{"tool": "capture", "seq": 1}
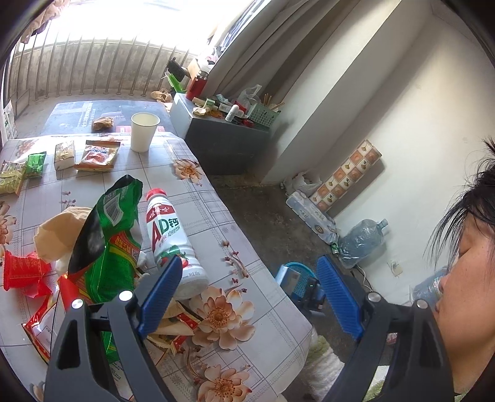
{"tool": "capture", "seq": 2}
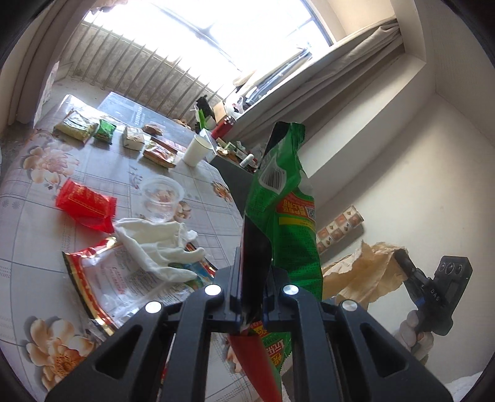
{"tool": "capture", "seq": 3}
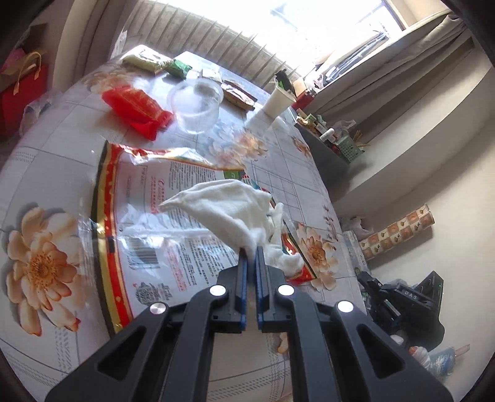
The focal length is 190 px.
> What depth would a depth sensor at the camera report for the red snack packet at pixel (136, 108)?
0.192 meters.
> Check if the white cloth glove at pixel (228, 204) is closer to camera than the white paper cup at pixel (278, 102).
Yep.
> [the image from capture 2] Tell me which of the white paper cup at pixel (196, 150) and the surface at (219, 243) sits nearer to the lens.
The surface at (219, 243).
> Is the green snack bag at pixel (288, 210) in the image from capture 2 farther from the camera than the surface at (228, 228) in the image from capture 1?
Nope.
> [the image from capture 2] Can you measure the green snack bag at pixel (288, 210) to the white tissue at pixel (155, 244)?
0.235 meters.
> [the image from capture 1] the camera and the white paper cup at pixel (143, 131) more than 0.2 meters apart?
Yep.
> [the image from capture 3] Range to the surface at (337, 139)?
1.159 meters.
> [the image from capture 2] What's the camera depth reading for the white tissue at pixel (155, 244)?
0.272 meters.
